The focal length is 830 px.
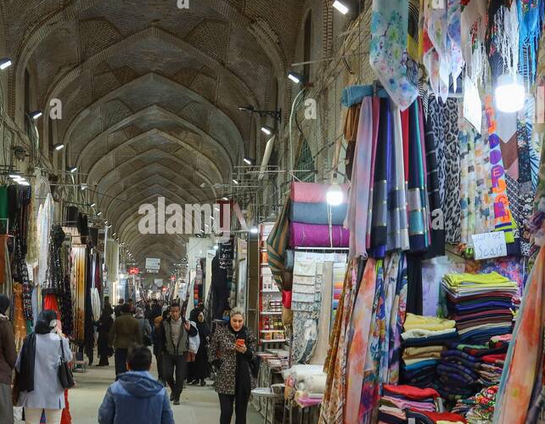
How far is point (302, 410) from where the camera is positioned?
27.1 ft

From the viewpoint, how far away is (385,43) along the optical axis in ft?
13.3

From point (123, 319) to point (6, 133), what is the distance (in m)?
5.86

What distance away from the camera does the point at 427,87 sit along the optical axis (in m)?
4.60

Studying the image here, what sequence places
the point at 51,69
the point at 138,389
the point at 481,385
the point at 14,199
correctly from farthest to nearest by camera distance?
the point at 51,69 → the point at 14,199 → the point at 138,389 → the point at 481,385

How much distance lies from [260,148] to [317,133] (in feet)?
27.1

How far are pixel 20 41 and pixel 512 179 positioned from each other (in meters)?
13.6

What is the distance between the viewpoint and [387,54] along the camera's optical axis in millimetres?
4042

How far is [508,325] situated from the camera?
399cm

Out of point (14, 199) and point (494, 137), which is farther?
point (14, 199)

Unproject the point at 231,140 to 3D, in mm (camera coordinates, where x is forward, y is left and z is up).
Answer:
(24734, 1232, 2089)

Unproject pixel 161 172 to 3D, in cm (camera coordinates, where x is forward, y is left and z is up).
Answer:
(3588, 479, 168)

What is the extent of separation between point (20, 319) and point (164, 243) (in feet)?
163

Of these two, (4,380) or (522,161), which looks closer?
(522,161)

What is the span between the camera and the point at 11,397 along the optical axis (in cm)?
672

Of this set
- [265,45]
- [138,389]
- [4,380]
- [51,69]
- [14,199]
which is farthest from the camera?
[51,69]

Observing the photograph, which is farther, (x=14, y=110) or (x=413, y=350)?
(x=14, y=110)

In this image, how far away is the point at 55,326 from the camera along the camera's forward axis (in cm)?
720

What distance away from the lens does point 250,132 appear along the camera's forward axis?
2253 cm

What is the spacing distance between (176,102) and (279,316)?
45.8 ft

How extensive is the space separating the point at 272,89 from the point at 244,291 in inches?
286

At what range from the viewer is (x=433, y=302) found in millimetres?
4409

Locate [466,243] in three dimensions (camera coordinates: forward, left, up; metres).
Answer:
(4.59, -1.03, -0.17)
